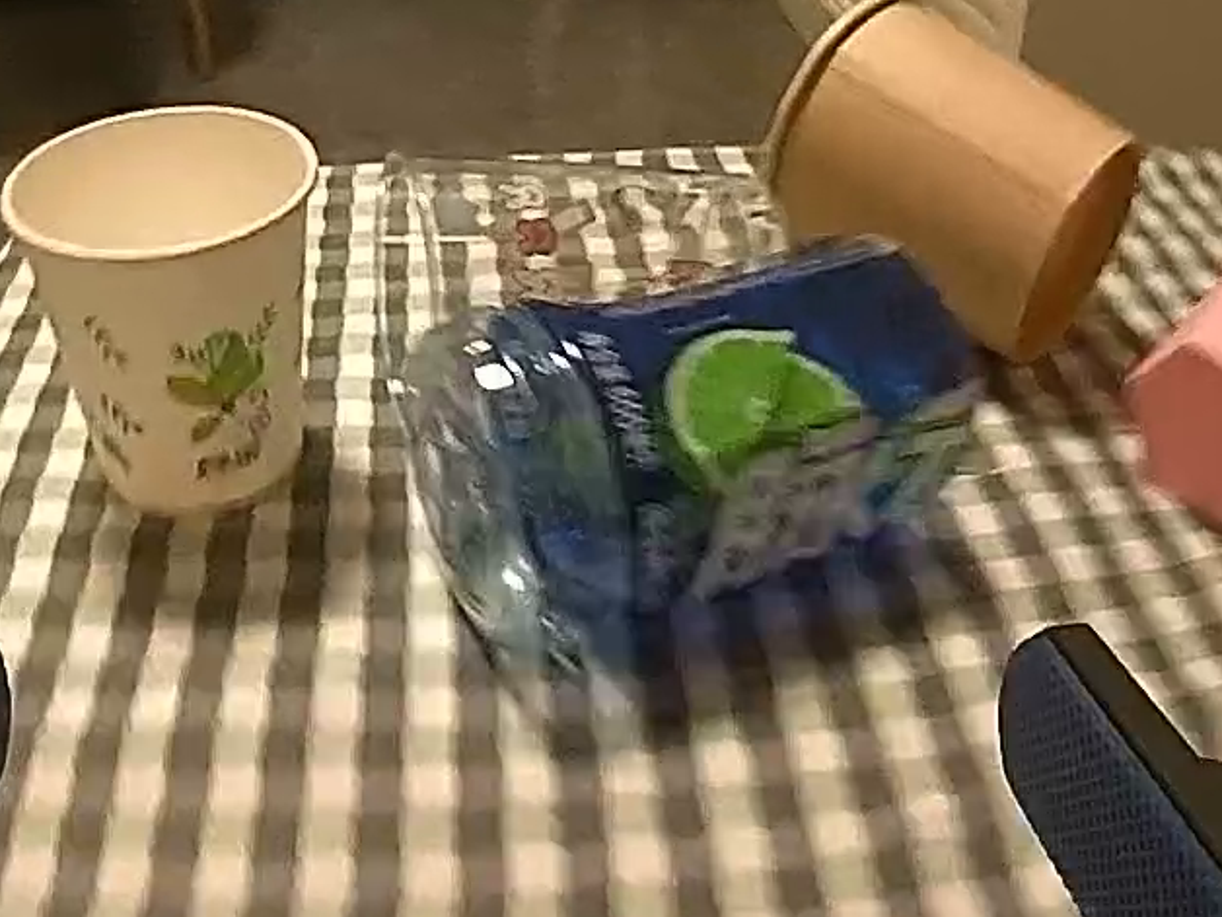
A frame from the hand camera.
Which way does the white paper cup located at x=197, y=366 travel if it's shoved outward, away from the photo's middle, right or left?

left

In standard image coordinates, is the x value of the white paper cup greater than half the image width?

no

